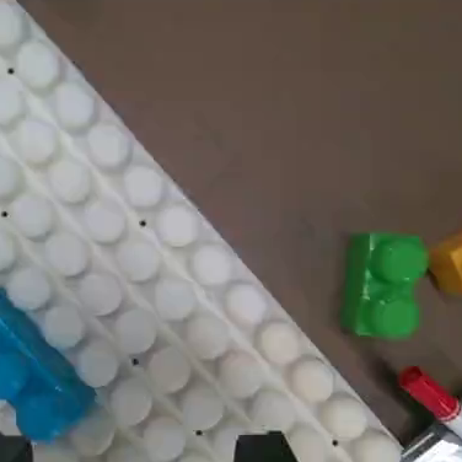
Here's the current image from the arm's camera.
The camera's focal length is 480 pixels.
[request] Do you know how wide the green block is?
[reply] Best guess: 44mm.
[request] Find the real distance, not the image one, between the brown table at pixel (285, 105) and the green block at pixel (380, 283).
[reply] They're about 131mm apart.
[request] How far is the white baseplate from where the picture was taken?
[reply] That's 293mm.
[request] What's the distance to the pen from the camera position?
[reply] Its depth is about 274mm.
